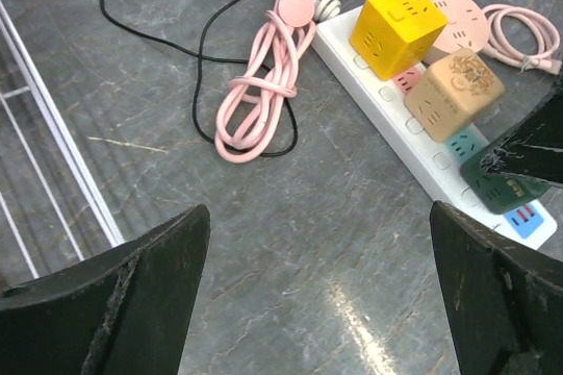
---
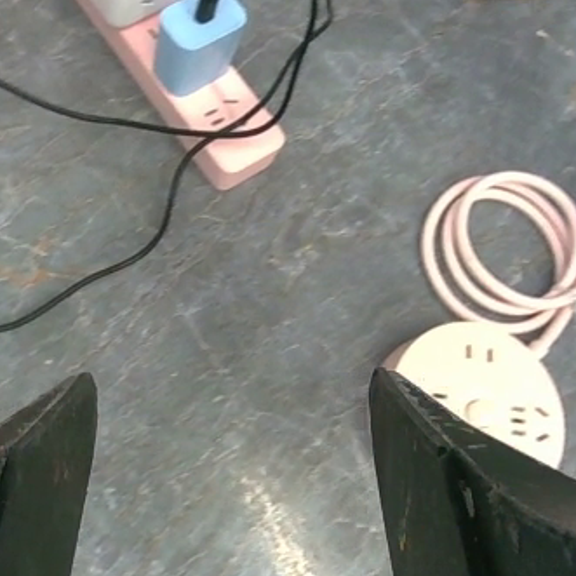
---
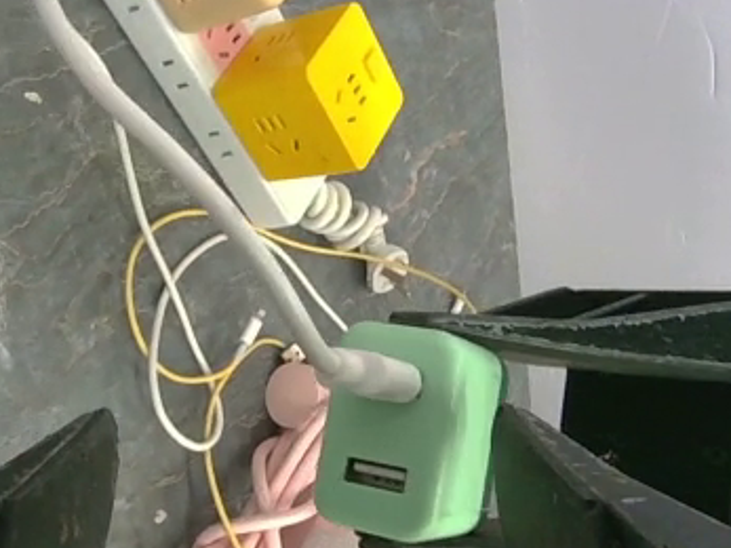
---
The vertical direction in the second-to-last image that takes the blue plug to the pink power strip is down.
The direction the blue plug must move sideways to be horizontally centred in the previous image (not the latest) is right.
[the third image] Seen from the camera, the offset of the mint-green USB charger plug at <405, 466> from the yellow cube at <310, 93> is 2 centimeters right, 13 centimeters down and 21 centimeters back.
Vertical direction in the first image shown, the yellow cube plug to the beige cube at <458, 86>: down.
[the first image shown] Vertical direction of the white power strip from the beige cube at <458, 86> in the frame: down
